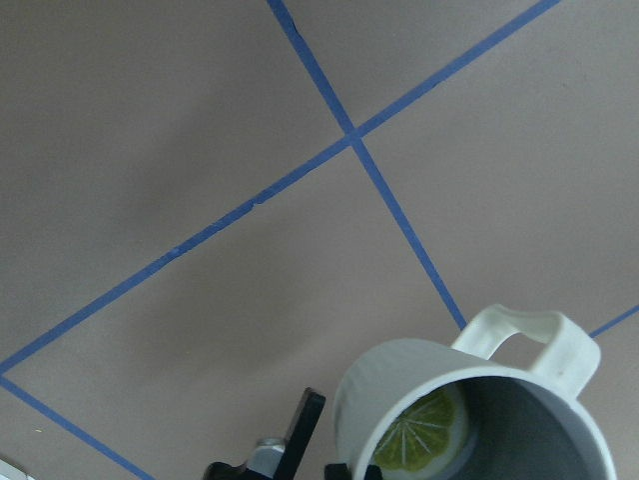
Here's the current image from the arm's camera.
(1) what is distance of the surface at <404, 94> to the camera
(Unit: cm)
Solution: 38.9
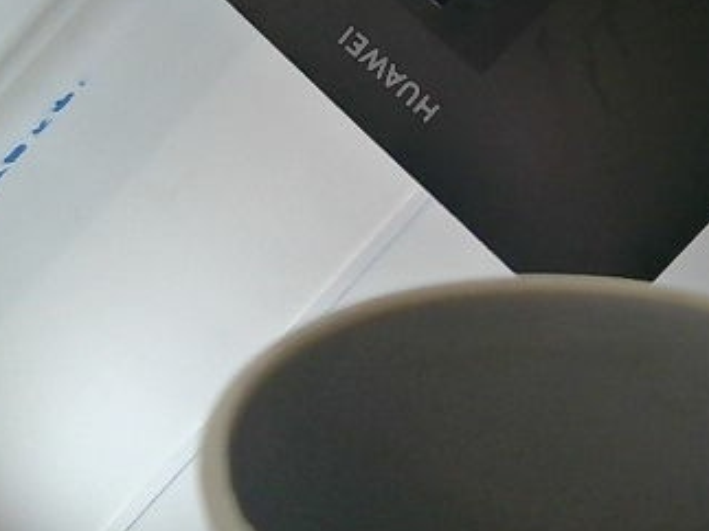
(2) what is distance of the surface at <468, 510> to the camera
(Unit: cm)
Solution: 15.5
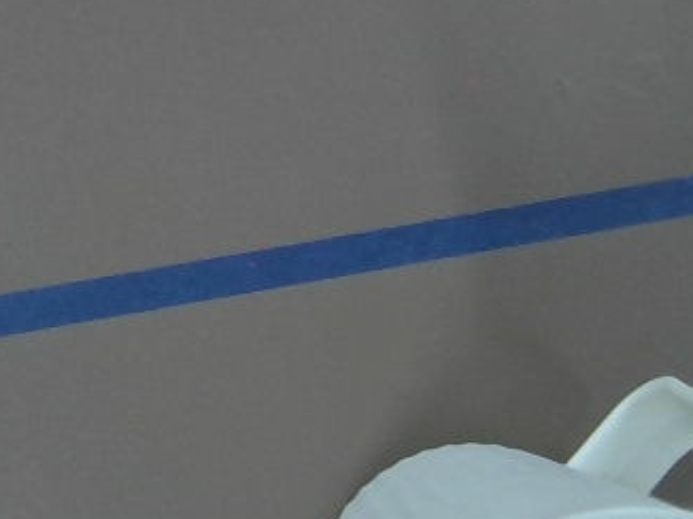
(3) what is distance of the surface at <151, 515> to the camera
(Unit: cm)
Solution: 23.6
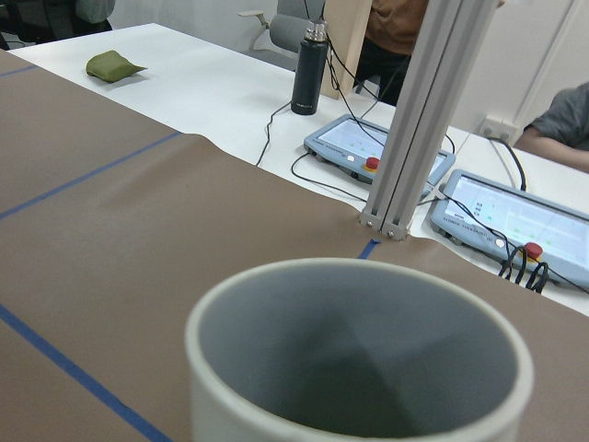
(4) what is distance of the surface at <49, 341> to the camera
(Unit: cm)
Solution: 40.8
